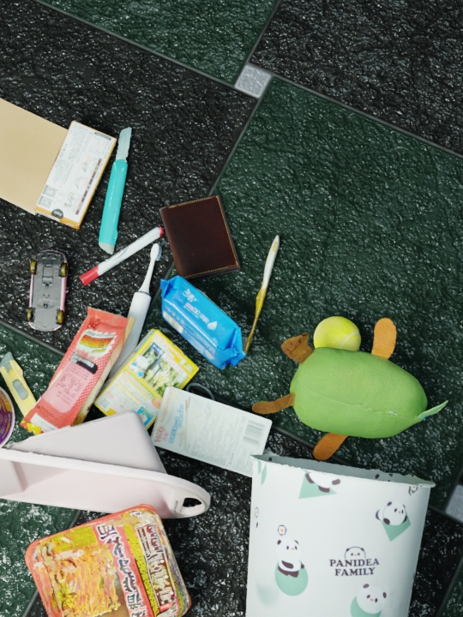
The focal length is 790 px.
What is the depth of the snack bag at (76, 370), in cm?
110.6
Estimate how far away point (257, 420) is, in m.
1.120
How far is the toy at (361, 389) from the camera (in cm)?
107.2
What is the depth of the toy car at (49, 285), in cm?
117.4
